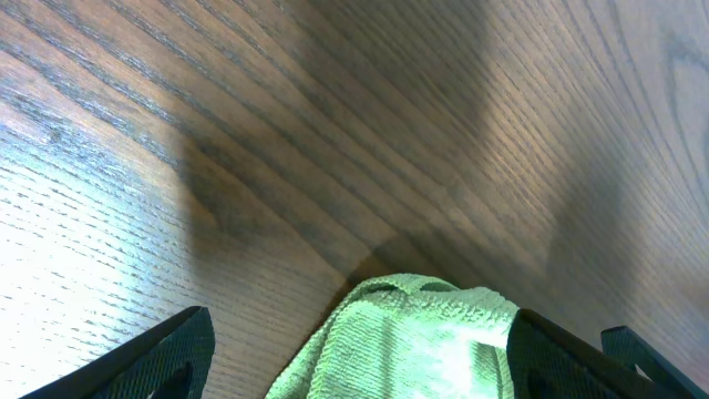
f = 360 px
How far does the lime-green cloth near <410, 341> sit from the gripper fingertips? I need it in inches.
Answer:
3.8
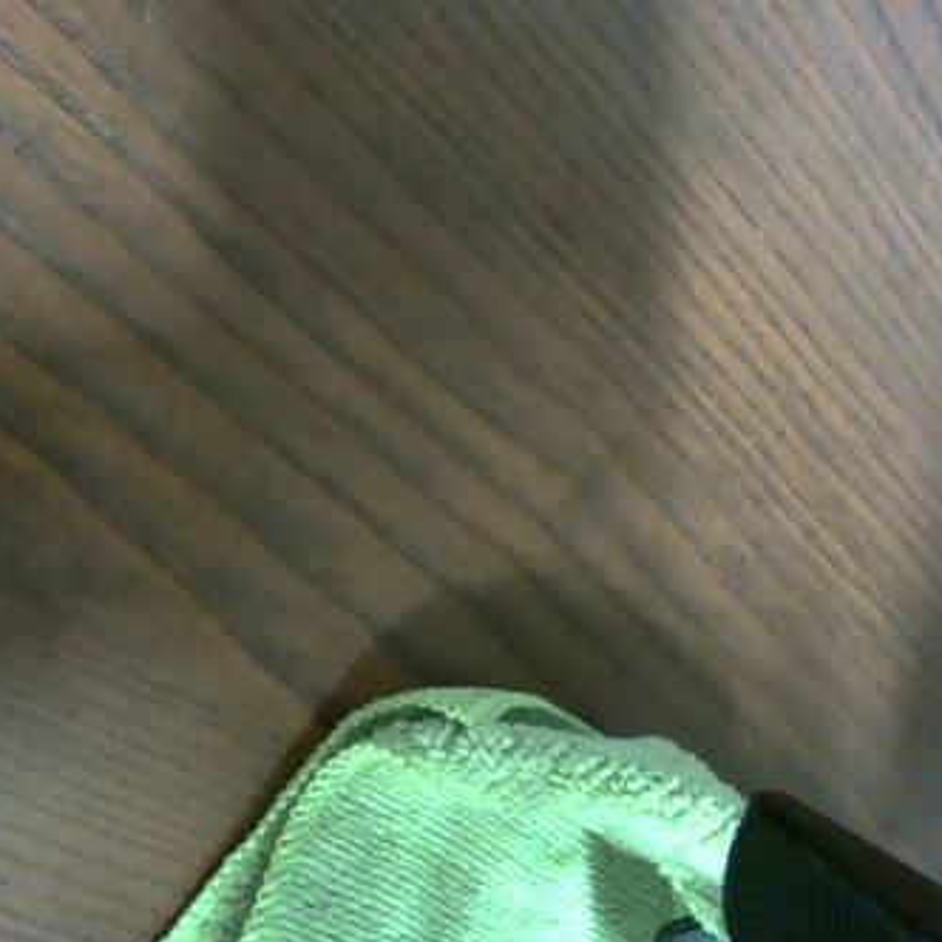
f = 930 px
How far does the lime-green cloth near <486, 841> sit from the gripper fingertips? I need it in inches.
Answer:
3.7
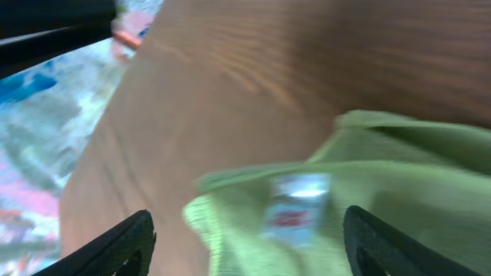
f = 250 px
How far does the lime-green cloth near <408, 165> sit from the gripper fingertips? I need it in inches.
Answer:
3.9
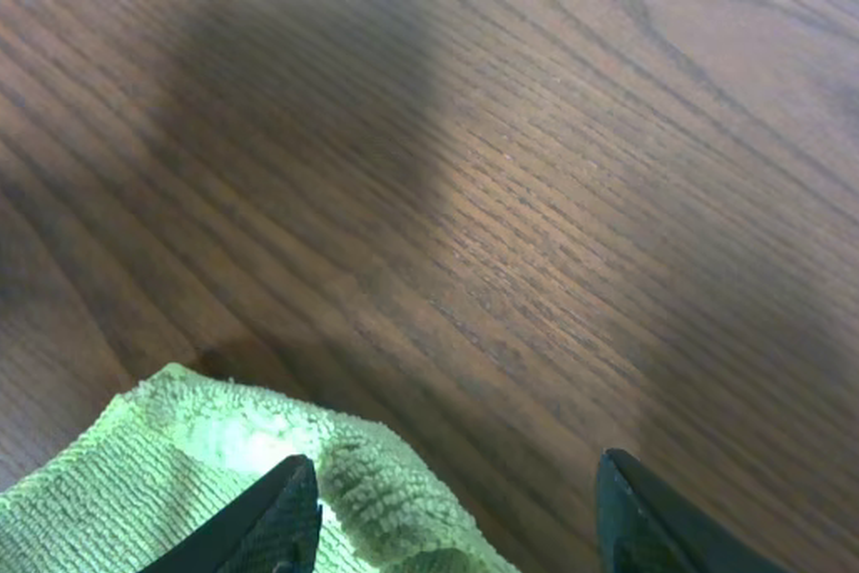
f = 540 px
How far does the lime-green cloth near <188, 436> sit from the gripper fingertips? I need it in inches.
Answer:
3.1
